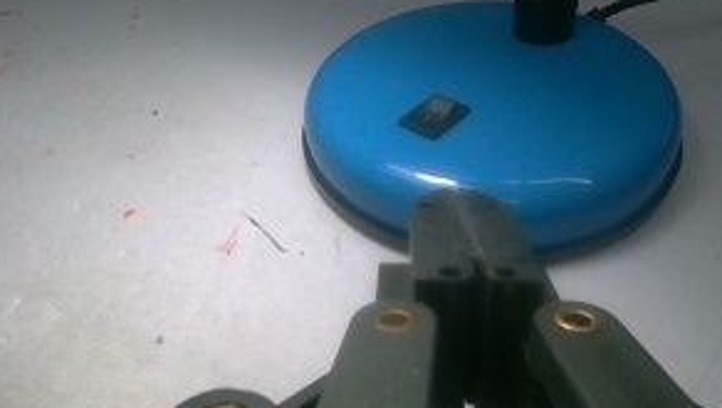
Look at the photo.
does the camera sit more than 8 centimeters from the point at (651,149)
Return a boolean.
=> True
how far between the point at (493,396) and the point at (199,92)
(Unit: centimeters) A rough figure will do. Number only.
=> 22
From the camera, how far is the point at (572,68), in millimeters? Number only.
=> 195
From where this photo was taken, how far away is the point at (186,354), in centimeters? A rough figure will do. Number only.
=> 15
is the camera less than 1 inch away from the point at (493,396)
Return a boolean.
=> False
